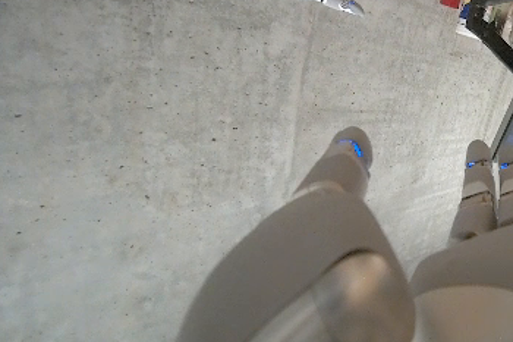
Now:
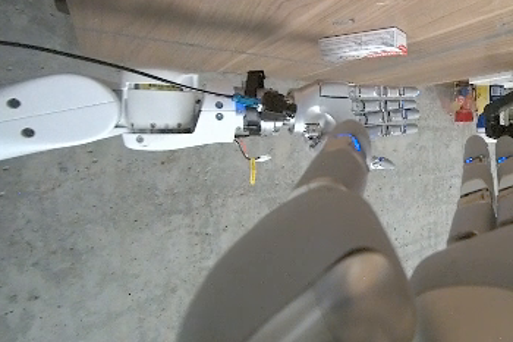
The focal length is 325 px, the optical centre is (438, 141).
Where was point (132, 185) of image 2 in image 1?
out of view
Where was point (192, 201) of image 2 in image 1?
out of view
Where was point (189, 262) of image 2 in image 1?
[126, 56]
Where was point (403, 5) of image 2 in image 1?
out of view
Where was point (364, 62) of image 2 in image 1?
out of view
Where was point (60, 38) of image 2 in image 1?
out of view
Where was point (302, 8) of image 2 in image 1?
out of view
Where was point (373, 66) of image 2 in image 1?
out of view
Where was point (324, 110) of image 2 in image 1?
out of view
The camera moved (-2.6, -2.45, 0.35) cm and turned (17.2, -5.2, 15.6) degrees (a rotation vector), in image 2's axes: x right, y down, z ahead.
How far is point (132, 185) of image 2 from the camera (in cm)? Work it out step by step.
Match in image 1: out of view, so can't triangulate
Estimated depth ≈ 67.3 cm
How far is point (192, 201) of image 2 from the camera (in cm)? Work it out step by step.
Match in image 1: out of view, so can't triangulate
Estimated depth ≈ 74.4 cm
